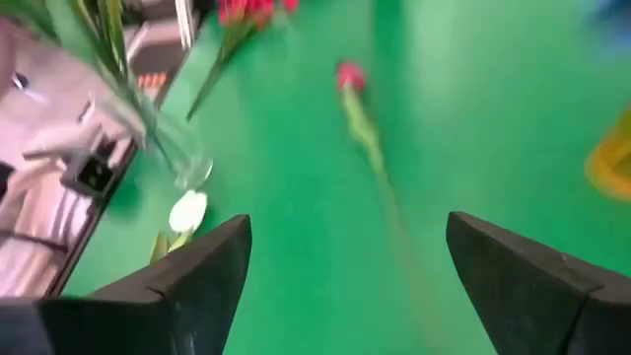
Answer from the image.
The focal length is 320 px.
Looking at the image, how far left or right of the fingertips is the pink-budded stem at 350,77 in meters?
0.033 m right
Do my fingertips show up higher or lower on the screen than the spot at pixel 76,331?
higher
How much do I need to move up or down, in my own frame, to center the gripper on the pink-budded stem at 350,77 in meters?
0.030 m up
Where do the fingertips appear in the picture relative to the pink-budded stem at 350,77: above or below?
below
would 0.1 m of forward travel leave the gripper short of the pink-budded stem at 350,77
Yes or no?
yes
